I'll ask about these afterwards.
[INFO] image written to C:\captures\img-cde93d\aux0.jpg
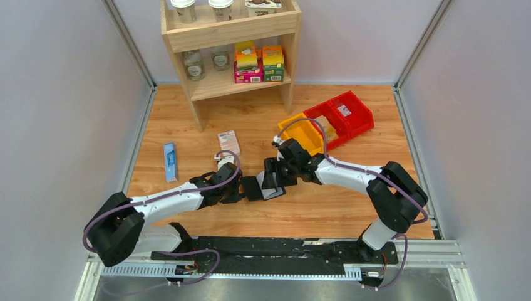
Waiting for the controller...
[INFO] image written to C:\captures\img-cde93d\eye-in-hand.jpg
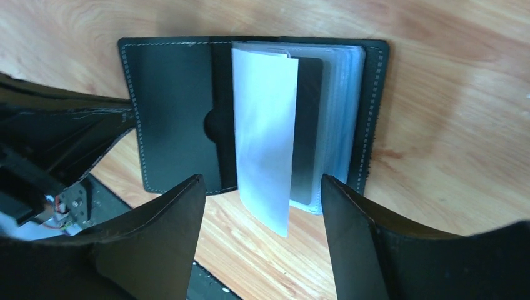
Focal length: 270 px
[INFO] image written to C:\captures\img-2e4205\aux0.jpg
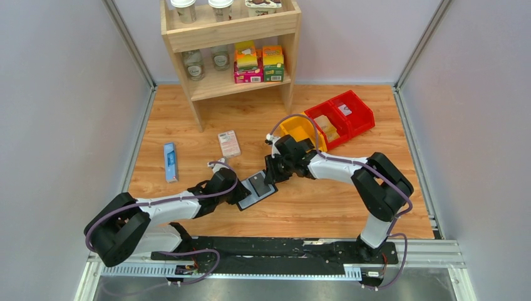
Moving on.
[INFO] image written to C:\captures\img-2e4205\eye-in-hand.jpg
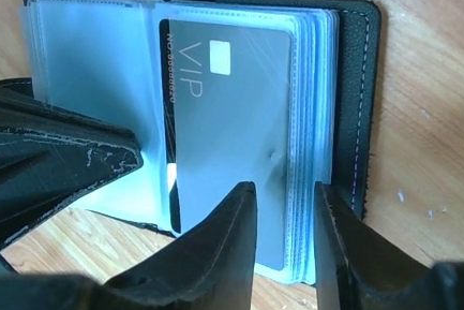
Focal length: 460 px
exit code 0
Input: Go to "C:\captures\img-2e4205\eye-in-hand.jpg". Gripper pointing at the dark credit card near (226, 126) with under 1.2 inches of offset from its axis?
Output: yes
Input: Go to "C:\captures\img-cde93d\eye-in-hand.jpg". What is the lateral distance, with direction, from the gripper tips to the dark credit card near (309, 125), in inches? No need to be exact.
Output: right: 1 inch
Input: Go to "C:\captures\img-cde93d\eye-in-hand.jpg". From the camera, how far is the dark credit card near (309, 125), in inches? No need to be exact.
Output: 5 inches
